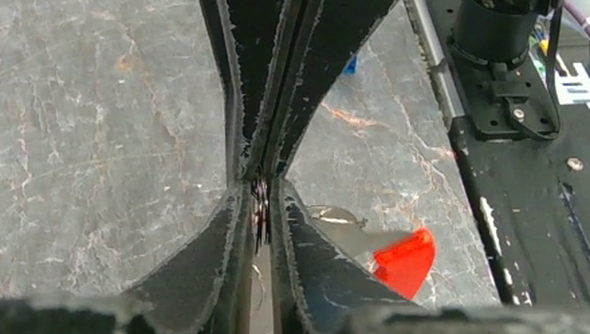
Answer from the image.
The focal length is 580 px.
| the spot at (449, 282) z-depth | 38.6 centimetres |
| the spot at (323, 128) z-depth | 46.3 centimetres |
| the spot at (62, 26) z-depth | 53.2 centimetres |
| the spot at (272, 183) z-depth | 14.0 centimetres |
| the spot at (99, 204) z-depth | 41.4 centimetres |
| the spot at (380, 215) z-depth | 41.6 centimetres |
